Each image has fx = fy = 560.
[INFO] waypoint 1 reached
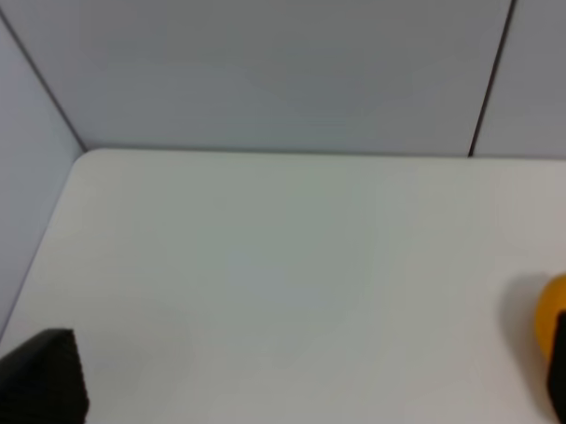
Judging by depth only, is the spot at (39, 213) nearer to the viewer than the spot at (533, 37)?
no
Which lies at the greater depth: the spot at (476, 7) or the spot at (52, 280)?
the spot at (52, 280)
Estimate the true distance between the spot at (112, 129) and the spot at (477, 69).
32.5 cm
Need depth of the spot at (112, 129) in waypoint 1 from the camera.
53.3 cm
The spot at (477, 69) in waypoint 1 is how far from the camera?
43.6 cm
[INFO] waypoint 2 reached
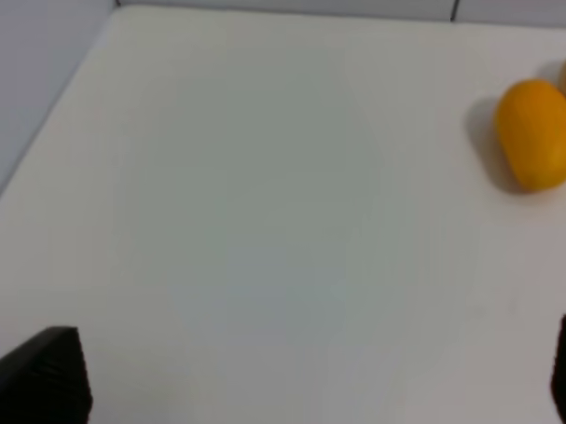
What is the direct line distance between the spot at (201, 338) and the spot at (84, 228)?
14.2 cm
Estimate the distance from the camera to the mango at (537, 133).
44.0 cm
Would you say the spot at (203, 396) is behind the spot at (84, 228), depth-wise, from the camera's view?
no
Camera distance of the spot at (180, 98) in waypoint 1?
49.2 cm
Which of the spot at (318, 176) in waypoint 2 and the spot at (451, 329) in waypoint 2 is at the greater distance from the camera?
the spot at (318, 176) in waypoint 2
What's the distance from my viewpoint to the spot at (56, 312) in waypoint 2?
40.5 cm
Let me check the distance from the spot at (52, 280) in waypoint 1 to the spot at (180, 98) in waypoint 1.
18.3 cm
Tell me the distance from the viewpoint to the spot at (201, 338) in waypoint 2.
38.9 cm
